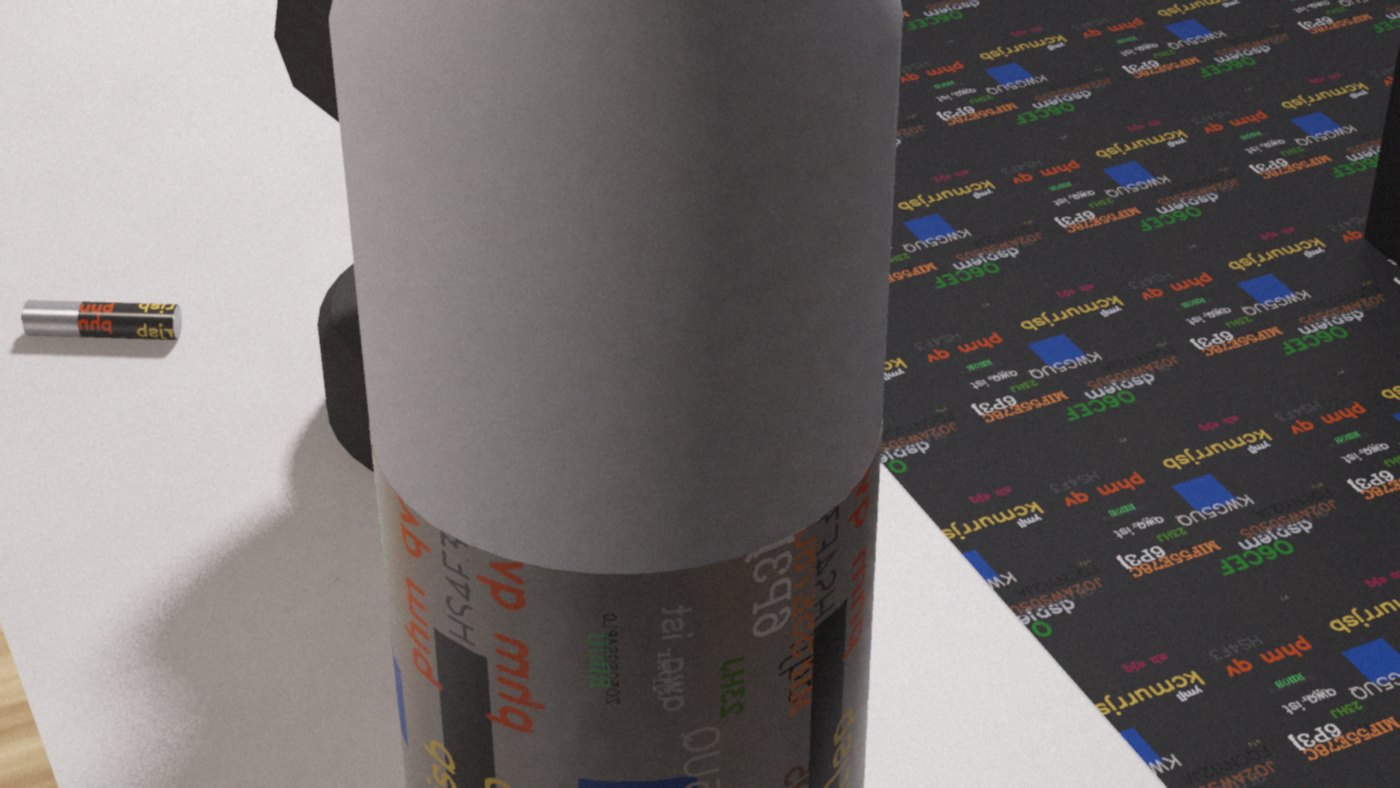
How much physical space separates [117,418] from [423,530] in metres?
0.303

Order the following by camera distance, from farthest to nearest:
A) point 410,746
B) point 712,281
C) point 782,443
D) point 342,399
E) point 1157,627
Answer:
point 1157,627 → point 342,399 → point 410,746 → point 782,443 → point 712,281

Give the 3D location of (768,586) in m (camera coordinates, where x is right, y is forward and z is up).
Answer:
(0.011, 0.403, -0.031)

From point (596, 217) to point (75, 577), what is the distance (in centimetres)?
32.1

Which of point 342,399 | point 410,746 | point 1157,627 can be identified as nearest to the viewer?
point 410,746

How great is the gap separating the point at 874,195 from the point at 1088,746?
0.785 ft

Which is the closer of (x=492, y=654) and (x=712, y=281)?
(x=712, y=281)

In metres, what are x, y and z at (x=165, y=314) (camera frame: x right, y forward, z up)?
(-0.153, 0.710, 0.023)

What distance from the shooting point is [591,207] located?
0.353 metres

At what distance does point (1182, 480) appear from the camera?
2.100 m

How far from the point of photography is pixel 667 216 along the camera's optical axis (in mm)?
355

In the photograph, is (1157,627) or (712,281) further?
(1157,627)

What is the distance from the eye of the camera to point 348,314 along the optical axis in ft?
2.182

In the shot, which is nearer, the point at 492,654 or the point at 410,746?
the point at 492,654

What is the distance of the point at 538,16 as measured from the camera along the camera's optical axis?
346 mm

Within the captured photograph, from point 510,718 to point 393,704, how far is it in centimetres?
18.2

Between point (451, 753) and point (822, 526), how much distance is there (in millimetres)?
80

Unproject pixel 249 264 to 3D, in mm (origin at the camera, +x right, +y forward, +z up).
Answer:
(-136, 749, 39)

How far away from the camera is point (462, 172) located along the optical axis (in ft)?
1.167

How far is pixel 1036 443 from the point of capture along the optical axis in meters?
2.142

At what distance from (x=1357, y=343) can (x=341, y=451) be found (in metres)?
1.735

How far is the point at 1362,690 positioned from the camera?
189.0 centimetres

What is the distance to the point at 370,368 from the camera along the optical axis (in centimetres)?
40.4
